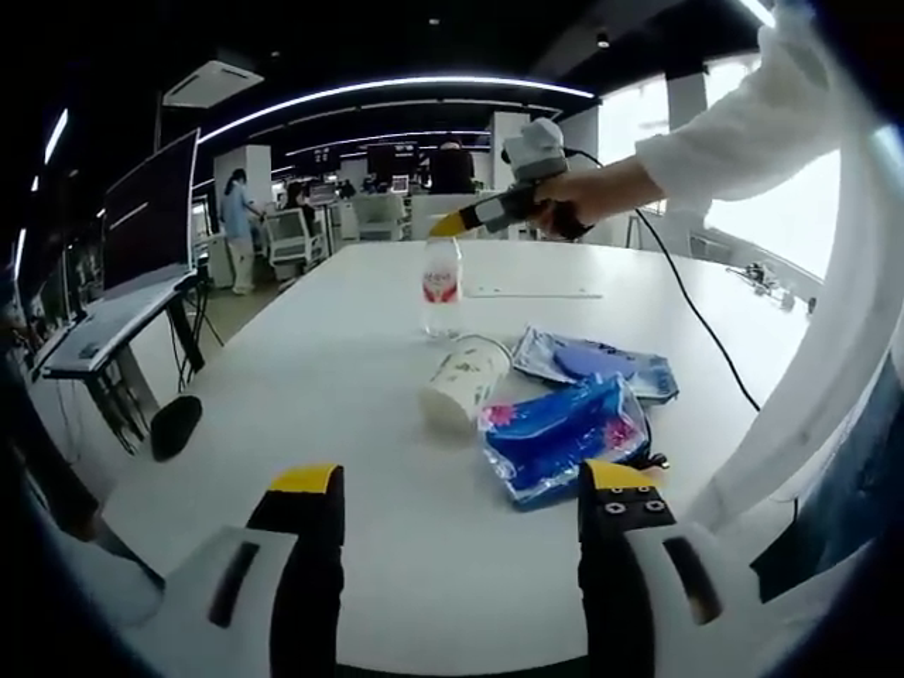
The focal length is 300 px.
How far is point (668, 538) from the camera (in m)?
0.051
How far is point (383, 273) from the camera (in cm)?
74.2
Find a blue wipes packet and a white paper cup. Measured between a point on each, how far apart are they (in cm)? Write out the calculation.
Blue wipes packet: at (538, 441), depth ≈ 22.8 cm
White paper cup: at (456, 394), depth ≈ 25.0 cm
Gap in the image plane ≈ 7.6 cm
Depth gap = 25.0 − 22.8 = 2.2 cm
Total distance = √(gap in the image plane² + depth gap²) = √(7.6² + 2.2²) = 7.9 cm
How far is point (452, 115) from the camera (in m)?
4.709
